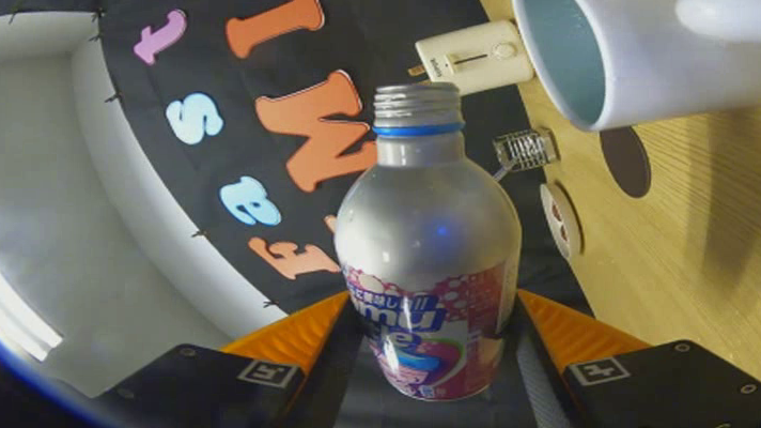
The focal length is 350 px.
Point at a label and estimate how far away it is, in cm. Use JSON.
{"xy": [432, 340], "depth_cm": 10.8}
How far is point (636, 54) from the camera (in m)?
0.082
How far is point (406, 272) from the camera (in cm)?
9.9
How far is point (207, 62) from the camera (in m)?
0.819
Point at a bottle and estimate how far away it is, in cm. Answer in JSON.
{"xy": [428, 225], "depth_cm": 10.0}
